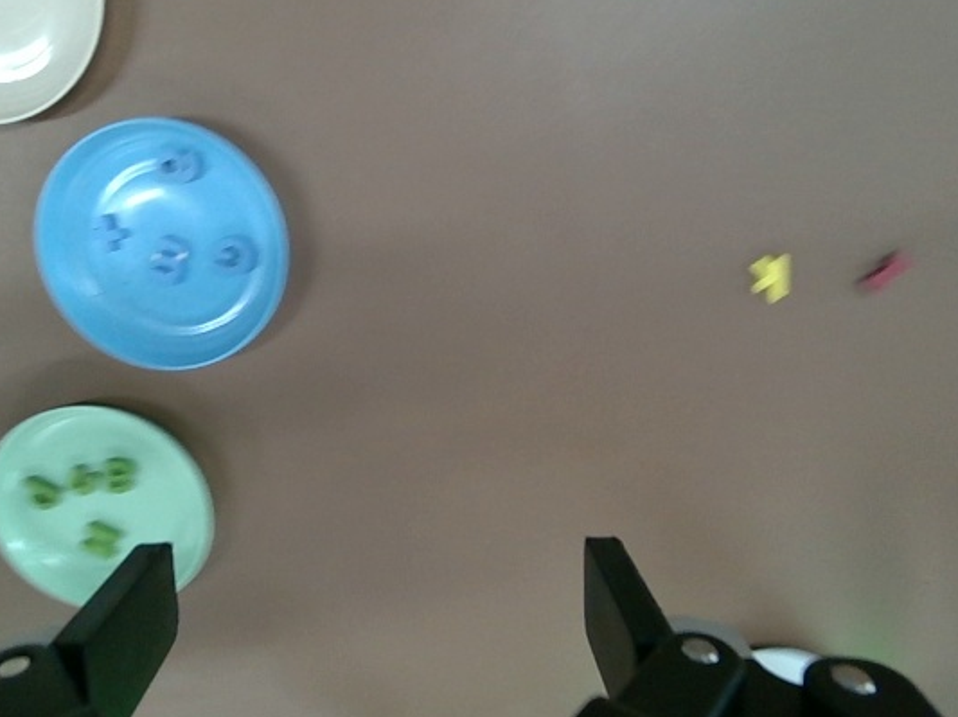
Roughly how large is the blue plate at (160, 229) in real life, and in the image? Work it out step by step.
True size: about 19.6 cm
Opposite edges: (104, 128), (219, 357)
Size in pixels = sqrt((219 - 104)^2 + (357 - 128)^2) = 256 px
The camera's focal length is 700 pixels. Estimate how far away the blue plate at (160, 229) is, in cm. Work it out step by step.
Depth = focal length * true size / size in pixels = 700 * 19.6 / 256 = 53.6 cm
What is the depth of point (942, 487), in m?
0.584
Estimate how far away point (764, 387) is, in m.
0.570
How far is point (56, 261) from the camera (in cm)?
55.0
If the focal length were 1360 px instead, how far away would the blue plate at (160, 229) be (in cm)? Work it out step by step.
Depth = focal length * true size / size in pixels = 1360 * 19.6 / 256 = 104.1 cm
